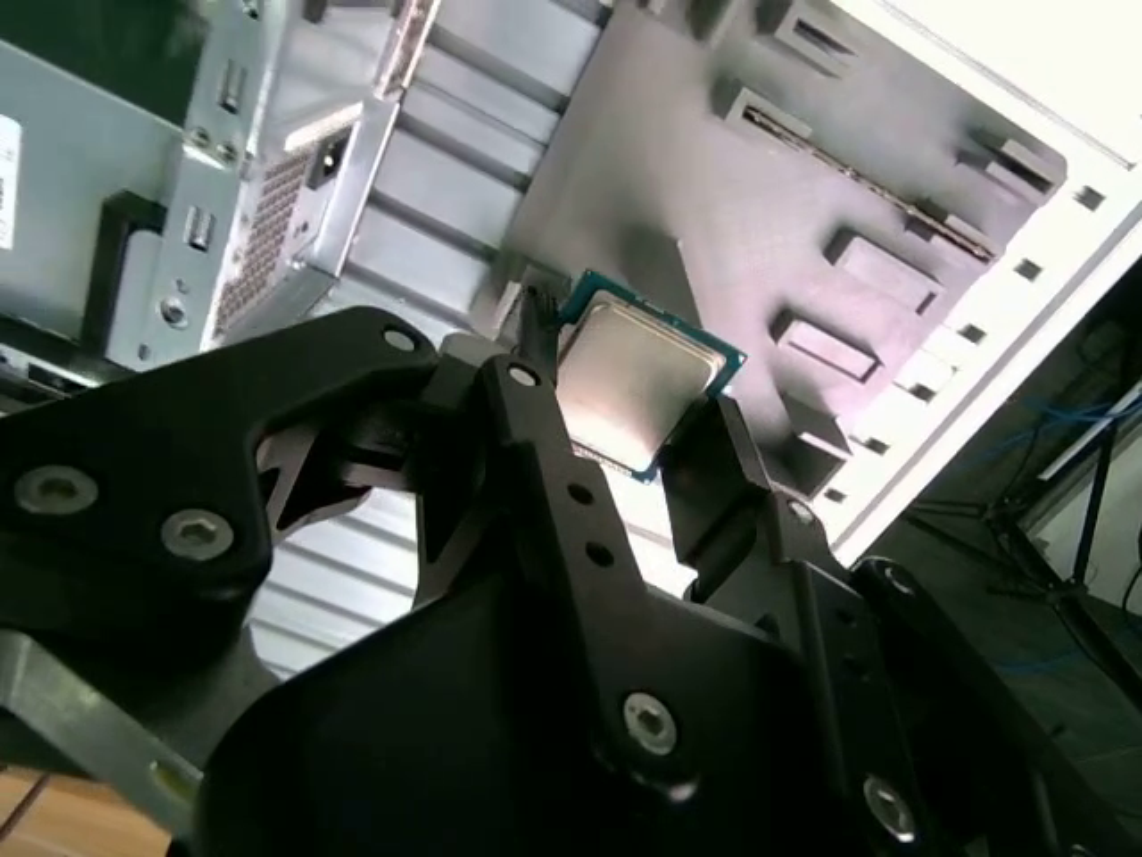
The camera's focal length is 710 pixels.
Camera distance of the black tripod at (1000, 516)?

approx. 1319 millimeters

